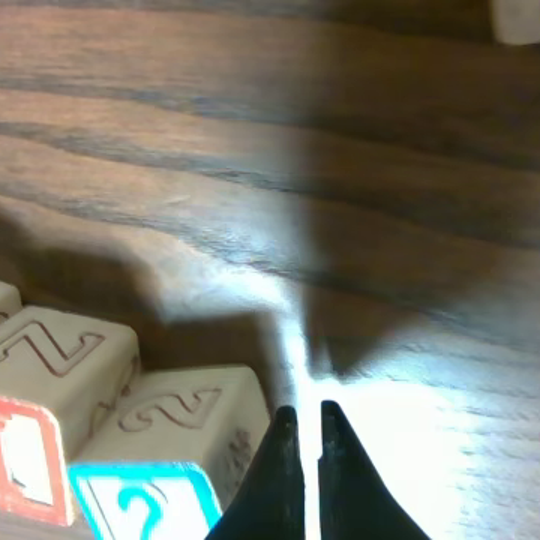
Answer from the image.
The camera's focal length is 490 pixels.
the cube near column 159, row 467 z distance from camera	8.5 cm
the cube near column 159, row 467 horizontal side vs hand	Left
